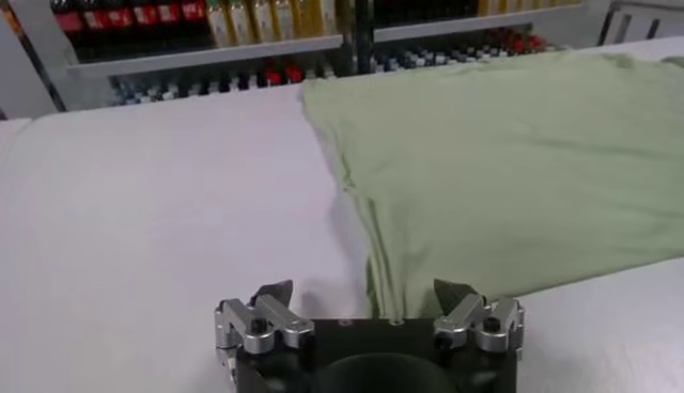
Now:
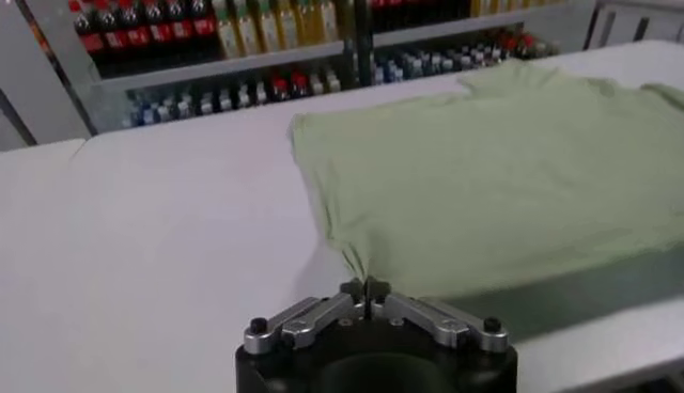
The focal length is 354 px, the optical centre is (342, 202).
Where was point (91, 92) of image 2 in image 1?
[67, 76]
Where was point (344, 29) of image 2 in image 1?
[343, 21]
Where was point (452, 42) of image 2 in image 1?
[457, 42]
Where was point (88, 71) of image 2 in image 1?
[64, 54]
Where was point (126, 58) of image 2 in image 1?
[107, 41]
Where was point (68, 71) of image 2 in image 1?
[41, 51]
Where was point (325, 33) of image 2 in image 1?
[323, 25]
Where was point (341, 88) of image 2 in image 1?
hidden
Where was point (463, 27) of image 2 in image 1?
[469, 25]
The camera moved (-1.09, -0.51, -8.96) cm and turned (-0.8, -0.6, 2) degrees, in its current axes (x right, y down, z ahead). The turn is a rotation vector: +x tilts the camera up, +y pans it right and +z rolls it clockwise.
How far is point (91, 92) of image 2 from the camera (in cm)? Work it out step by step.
Match in image 1: (67, 76)
Lens distortion: small
Corrected for the turn = (67, 76) rotated by (0.8, 0.6, -2) degrees = (67, 81)
Parallax in x = 67 - 91 = -24 px
Pixels from centre = 67 - 342 = -275 px
Depth = (focal length * move right - pixels from centre * move ahead) / parallax = (354 * (-1.09) - (-275) * (-8.96)) / (-24) = (-385.86 - 2464) / (-24) = -2849.86 / (-24) = 118.7 cm
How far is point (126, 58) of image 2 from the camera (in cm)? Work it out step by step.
Match in image 1: (107, 41)
Lens distortion: small
Corrected for the turn = (107, 41) rotated by (0.8, 0.6, -2) degrees = (105, 44)
Parallax in x = 105 - 126 = -21 px
Pixels from centre = 105 - 342 = -237 px
Depth = (focal length * move right - pixels from centre * move ahead) / parallax = (354 * (-1.09) - (-237) * (-8.96)) / (-21) = (-385.86 - 2123.52) / (-21) = -2509.38 / (-21) = 119.5 cm
